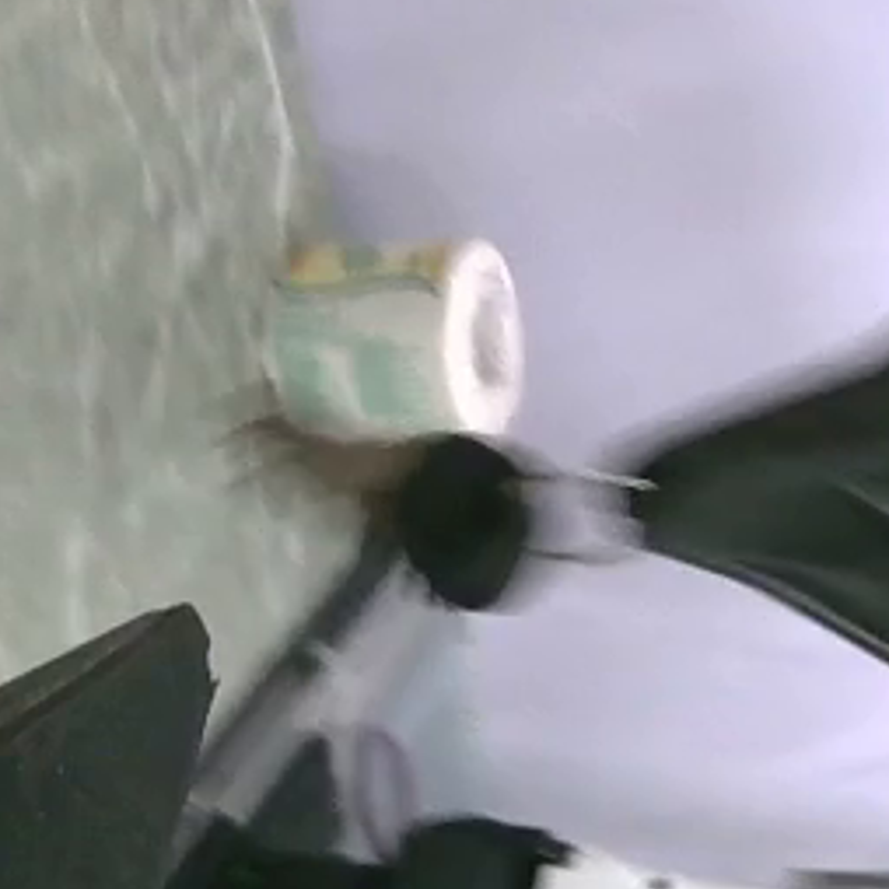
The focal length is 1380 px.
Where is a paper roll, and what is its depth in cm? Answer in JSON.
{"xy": [393, 344], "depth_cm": 61.4}
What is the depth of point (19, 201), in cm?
47.1
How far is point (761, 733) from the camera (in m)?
0.87
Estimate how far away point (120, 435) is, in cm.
52.9
